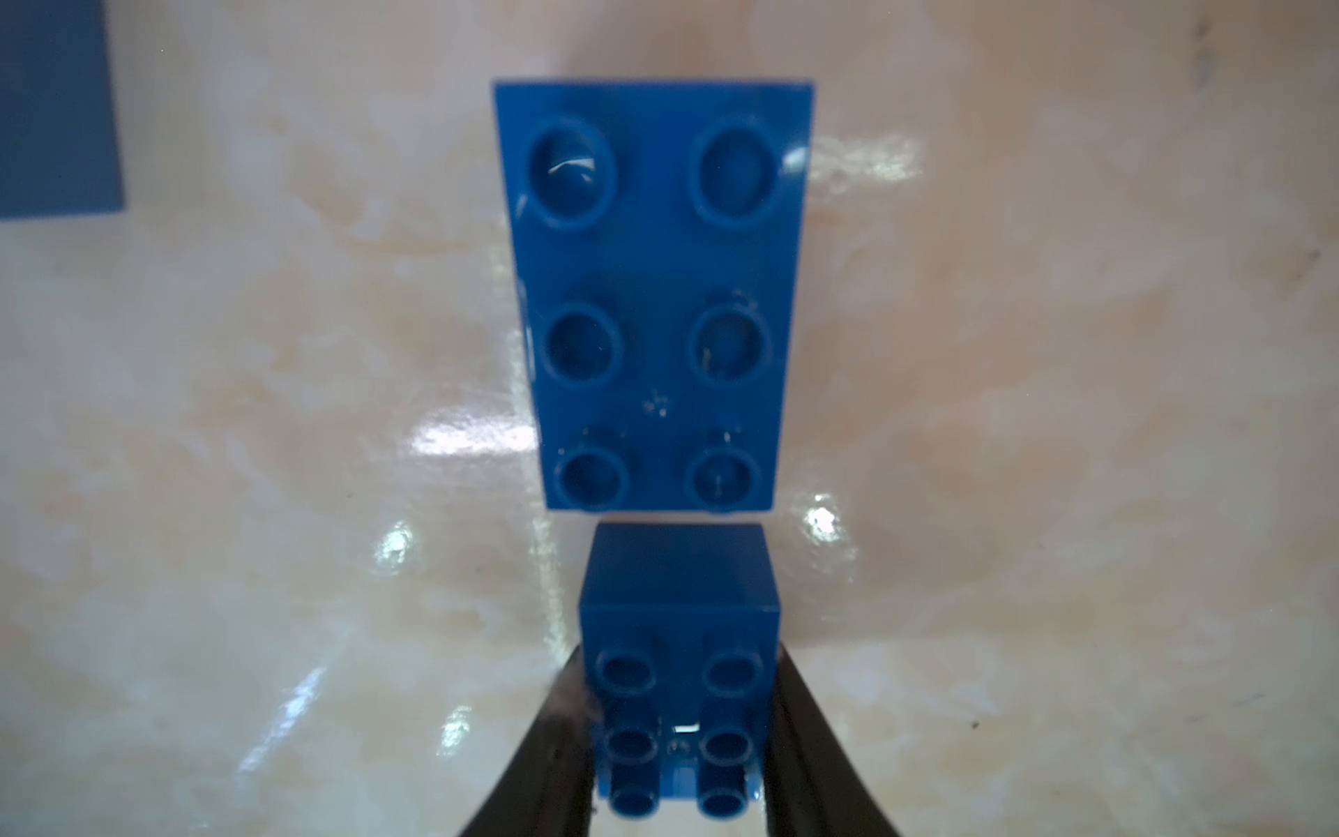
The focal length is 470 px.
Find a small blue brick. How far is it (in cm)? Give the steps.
Location: (676, 739)
Opposite edges: (585, 670), (774, 671)
Apparent span = √((774 - 585)² + (671 - 670)²) = 189 px
True span ≈ 2.9 cm
Depth = focal length × true span / apparent span = 470 × 2.9 / 189 = 7.2 cm
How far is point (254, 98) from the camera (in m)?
0.063
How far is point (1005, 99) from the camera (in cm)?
6.3
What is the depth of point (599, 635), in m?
0.072
